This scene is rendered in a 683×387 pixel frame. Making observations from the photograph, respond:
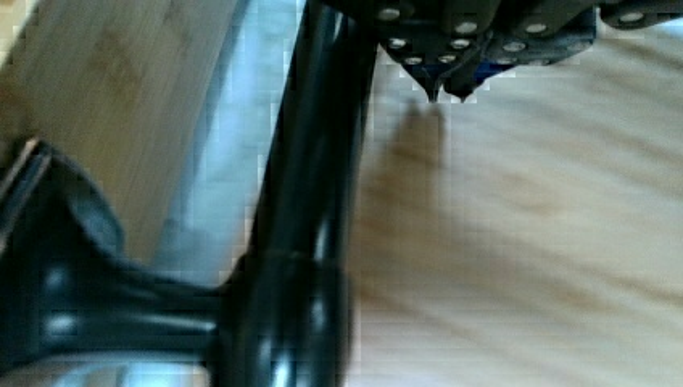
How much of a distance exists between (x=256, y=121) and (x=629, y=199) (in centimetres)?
14.6

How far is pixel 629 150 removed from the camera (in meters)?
0.200

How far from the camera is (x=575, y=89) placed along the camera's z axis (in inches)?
8.28

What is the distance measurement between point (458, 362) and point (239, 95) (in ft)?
0.421

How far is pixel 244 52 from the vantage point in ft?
0.683

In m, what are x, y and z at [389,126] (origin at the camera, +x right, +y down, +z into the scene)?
(0.016, -0.024, 0.196)

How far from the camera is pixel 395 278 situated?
0.170 meters

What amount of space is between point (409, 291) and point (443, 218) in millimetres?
30

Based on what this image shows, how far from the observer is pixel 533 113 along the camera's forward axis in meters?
0.204

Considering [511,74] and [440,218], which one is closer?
[440,218]

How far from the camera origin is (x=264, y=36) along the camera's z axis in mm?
212

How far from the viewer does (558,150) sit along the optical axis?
7.77 inches

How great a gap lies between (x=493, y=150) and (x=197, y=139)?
0.377 feet

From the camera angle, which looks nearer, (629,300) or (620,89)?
(629,300)

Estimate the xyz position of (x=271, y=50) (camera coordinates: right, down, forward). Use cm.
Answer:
(-3.3, -5.8, 20.9)

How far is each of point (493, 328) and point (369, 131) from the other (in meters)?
0.084

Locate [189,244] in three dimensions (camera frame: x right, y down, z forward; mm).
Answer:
(-56, 19, 173)

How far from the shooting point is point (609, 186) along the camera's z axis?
192 mm

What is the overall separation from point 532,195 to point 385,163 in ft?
0.186

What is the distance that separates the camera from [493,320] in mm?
167
